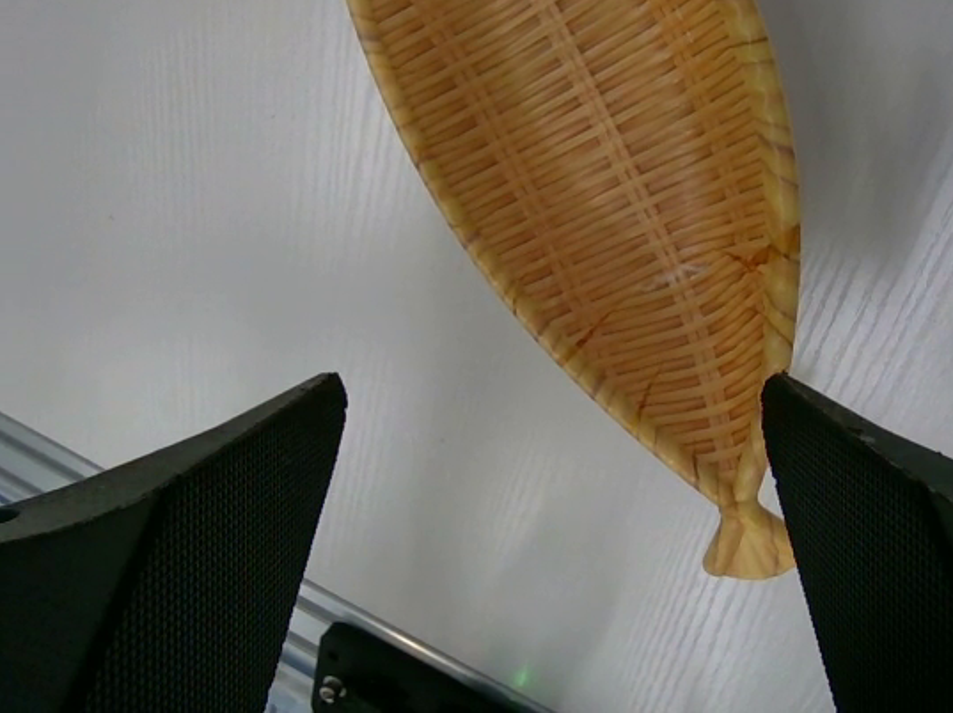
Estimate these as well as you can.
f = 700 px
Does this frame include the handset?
no
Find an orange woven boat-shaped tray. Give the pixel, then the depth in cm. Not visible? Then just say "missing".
(567, 164), 21.9 cm
